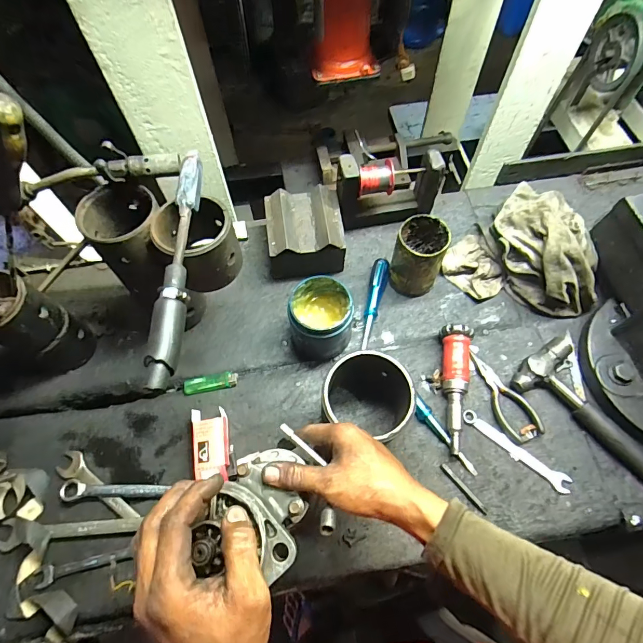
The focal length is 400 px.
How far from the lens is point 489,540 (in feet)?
1.018

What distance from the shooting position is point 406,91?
76.52 inches

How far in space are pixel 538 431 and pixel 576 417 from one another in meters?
0.058

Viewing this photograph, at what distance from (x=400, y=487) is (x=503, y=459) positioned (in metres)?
0.271

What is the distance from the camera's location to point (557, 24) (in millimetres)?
626

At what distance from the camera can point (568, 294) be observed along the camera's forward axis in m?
0.593

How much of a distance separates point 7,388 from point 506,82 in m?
0.956

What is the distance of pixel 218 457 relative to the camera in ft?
1.697

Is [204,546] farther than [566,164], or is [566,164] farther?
[566,164]

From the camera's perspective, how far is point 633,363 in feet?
1.834

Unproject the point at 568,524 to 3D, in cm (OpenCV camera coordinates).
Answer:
(31.5, 25.8, 50.2)

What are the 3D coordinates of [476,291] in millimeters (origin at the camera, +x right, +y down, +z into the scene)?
(254, -49, 646)

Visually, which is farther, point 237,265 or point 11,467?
point 11,467

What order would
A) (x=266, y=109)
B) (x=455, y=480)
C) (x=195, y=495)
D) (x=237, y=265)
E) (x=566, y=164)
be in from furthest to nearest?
1. (x=266, y=109)
2. (x=566, y=164)
3. (x=455, y=480)
4. (x=237, y=265)
5. (x=195, y=495)

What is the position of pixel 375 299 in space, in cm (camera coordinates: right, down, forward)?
(8.7, -3.5, 63.3)

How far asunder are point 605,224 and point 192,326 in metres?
0.649

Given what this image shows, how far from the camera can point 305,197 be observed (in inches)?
25.38

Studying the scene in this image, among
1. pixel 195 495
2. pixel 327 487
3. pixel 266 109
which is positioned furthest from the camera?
pixel 266 109

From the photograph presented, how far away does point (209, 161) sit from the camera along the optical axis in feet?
2.447

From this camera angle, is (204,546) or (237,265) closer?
(204,546)

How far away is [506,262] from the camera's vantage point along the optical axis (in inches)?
25.06

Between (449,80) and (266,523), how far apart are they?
1.110 meters

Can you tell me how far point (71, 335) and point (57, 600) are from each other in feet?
1.088
